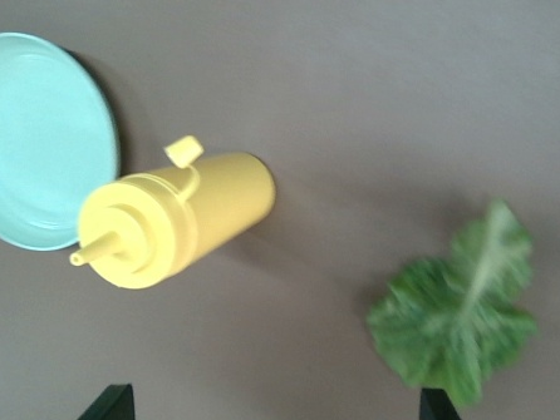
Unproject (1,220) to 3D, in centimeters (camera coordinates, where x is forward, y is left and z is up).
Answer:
(49.8, 27.5, -1.0)

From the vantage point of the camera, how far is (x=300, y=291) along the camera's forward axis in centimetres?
42.3

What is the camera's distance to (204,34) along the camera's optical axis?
40.7 centimetres

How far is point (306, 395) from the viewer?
0.441m

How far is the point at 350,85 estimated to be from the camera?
0.374 metres

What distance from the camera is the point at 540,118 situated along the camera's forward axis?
0.332 m

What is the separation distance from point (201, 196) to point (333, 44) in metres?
0.163

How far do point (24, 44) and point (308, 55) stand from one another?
0.847 feet

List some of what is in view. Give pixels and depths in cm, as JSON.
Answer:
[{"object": "leaf", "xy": [456, 315], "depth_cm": 36.1}]

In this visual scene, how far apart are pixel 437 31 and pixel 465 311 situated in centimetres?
20.8

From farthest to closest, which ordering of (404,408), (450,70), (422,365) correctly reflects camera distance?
(404,408) → (422,365) → (450,70)

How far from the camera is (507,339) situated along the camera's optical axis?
359 millimetres

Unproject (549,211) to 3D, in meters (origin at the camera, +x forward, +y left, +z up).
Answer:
(0.342, -0.197, -0.001)

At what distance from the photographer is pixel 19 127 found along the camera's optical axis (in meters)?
0.483

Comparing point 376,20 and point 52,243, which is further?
point 52,243

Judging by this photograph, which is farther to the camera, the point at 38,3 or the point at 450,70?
the point at 38,3

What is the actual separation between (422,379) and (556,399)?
105mm

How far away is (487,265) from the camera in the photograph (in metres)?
0.340
